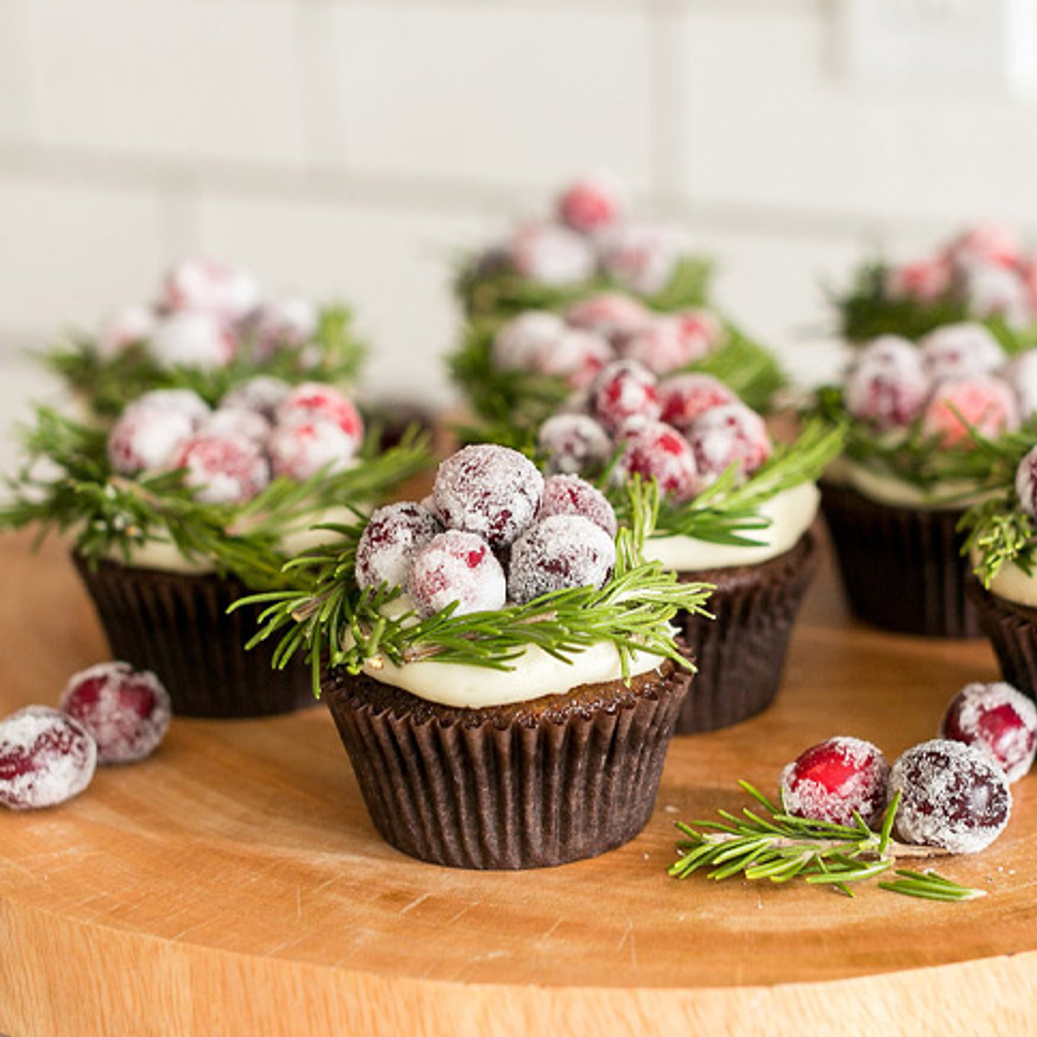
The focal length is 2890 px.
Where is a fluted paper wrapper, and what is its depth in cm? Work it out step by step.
Pixel: (508, 768)
Endpoints: (354, 772), (663, 759)
Apparent size = √((663 − 354)² + (772 − 759)²) = 309 px
Real size ≈ 5.6 cm
Distance = focal length × real size ÷ apparent size = 2890 × 5.6 ÷ 309 = 52.4 cm
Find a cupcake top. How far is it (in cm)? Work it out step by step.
Pixel: (487, 590)
Endpoints: (256, 603), (701, 585)
Apparent size = √((701 − 256)² + (603 − 585)²) = 445 px
Real size ≈ 7.9 cm
Distance = focal length × real size ÷ apparent size = 2890 × 7.9 ÷ 445 = 51.3 cm
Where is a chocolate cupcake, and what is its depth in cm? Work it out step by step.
Pixel: (500, 663)
Endpoints: (444, 461), (560, 860)
Apparent size = √((560 − 444)² + (860 − 461)²) = 416 px
Real size ≈ 7.4 cm
Distance = focal length × real size ÷ apparent size = 2890 × 7.4 ÷ 416 = 51.4 cm
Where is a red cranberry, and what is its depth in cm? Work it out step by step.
Pixel: (950, 798)
Endpoints: (894, 772), (1005, 821)
Apparent size = √((1005 − 894)² + (821 − 772)²) = 121 px
Real size ≈ 2.2 cm
Distance = focal length × real size ÷ apparent size = 2890 × 2.2 ÷ 121 = 52.5 cm
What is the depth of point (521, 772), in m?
0.52
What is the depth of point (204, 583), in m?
0.59
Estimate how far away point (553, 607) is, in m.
0.50
